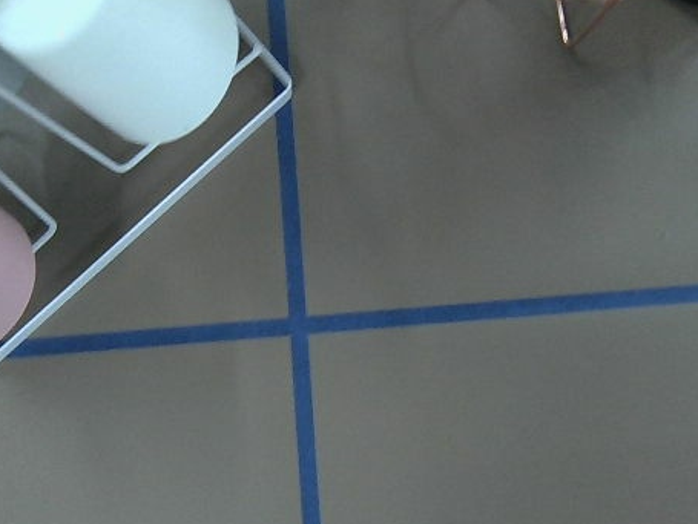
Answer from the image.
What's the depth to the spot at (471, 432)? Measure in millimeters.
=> 388 mm from the camera.
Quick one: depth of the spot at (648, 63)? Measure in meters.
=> 0.415 m, roughly.
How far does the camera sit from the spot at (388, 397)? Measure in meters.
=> Its depth is about 0.388 m.
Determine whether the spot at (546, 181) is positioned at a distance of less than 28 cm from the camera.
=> No
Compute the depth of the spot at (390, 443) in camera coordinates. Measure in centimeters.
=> Depth: 38.5 cm.
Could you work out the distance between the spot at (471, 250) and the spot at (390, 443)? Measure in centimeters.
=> Looks like 11.5 cm.
